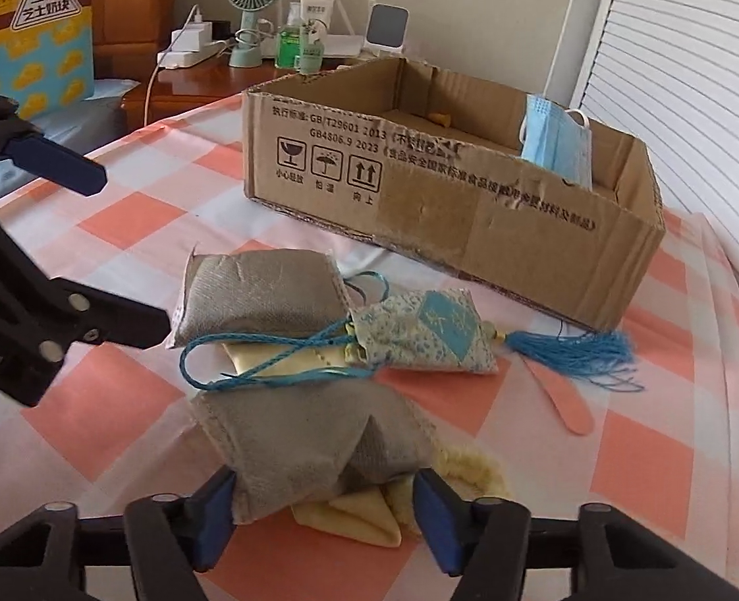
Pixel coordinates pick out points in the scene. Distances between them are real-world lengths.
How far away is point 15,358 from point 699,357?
0.355 m

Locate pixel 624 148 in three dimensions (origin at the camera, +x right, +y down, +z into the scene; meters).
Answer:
(0.246, -0.153, 0.414)

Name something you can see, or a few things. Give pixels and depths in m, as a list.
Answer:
- yellow cloth [353, 516]: 0.158 m
- pink flat strip [564, 404]: 0.225 m
- floral sachet [431, 334]: 0.214 m
- yellow snack bag [16, 18]: 0.512 m

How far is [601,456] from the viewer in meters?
0.201

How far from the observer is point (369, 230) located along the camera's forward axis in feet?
0.979

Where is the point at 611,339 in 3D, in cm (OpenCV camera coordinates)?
(14.3, 1.9, 26.4)

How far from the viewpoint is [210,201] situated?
0.323 m

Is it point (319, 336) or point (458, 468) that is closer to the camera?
point (458, 468)

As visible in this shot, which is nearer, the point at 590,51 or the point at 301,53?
the point at 301,53

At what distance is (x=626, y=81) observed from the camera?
0.738m

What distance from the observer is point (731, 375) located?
26.5 cm

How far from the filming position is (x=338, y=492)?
159 mm

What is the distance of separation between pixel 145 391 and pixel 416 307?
0.124 metres

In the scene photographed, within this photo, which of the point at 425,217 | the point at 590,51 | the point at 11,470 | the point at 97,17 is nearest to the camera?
the point at 11,470

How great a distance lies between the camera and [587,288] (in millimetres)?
254

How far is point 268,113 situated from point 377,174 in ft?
0.254

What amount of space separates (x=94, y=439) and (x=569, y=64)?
111.5 centimetres

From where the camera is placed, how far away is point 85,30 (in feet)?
2.035
